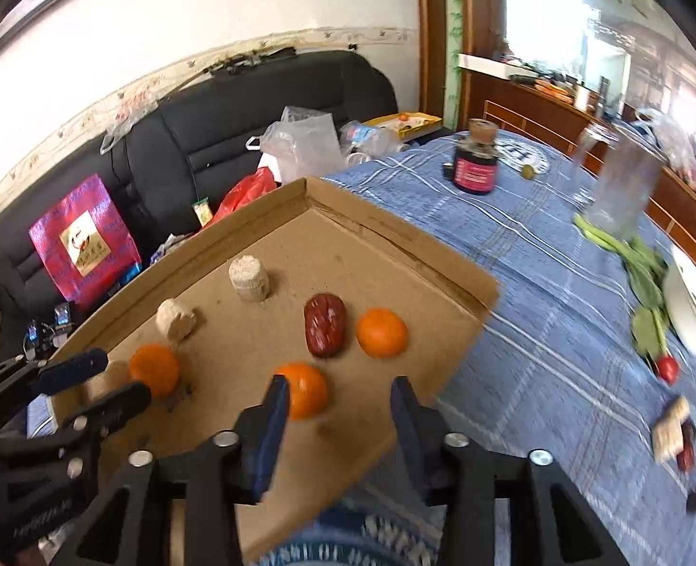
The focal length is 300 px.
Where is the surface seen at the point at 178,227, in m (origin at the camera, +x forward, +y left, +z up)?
(0.832, 0.549, 0.192)

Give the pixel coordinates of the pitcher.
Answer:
[625,187]

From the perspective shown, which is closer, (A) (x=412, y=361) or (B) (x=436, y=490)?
(B) (x=436, y=490)

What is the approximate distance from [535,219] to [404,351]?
0.244m

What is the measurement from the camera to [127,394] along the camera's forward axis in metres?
0.107

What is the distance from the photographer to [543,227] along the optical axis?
28.0 centimetres

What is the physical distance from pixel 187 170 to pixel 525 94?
3.708 ft

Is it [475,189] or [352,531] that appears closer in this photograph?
[352,531]

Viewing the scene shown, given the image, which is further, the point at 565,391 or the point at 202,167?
the point at 202,167

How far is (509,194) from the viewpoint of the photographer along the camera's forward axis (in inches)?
12.71

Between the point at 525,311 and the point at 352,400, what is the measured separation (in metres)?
0.157

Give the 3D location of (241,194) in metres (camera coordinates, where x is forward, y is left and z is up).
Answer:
(0.616, 0.238, 0.203)

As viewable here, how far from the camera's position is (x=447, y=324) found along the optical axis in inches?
7.98

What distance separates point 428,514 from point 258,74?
115.3 cm

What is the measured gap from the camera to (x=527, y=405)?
0.519 ft

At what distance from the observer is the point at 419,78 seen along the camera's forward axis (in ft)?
3.604

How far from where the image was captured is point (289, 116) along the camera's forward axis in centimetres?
70.5

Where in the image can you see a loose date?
(686,448)

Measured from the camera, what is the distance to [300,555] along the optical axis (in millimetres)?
107
